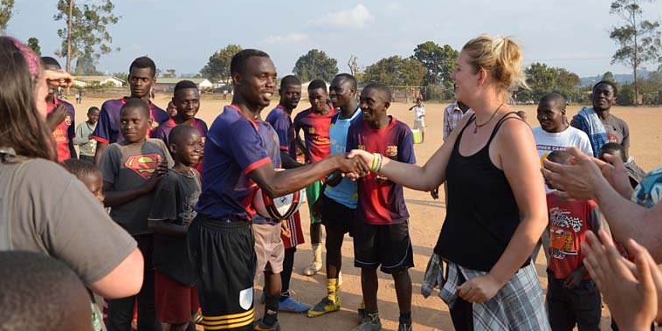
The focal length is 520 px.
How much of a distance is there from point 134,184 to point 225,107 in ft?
4.18

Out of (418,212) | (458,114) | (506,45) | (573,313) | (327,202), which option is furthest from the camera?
(418,212)

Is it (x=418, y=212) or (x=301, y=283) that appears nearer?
(x=301, y=283)

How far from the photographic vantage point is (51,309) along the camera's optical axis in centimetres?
116

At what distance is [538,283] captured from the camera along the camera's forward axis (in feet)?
9.49

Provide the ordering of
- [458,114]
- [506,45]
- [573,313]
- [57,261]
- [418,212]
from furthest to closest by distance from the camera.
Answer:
[418,212], [458,114], [573,313], [506,45], [57,261]

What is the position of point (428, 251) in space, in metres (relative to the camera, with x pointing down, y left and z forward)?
(1.15, -1.31, 7.02)

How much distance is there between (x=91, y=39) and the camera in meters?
44.9

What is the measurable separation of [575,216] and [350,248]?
3.70 metres

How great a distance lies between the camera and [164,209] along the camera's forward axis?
12.5ft

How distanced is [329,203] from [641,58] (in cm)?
5436

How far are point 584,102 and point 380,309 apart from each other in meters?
51.5

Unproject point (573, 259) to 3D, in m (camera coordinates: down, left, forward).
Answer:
(0.70, -1.81, 3.88)

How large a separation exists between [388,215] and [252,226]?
1.39 m

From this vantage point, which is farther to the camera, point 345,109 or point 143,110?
point 345,109

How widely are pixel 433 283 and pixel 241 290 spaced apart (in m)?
1.20

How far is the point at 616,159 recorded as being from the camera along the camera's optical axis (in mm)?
2545

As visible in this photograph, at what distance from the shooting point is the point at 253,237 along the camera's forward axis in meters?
3.47

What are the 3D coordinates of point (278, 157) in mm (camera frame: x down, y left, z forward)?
(-56, 377, 3705)

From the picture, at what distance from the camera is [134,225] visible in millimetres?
4047

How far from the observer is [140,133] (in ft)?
14.2

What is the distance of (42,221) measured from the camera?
1.53 metres
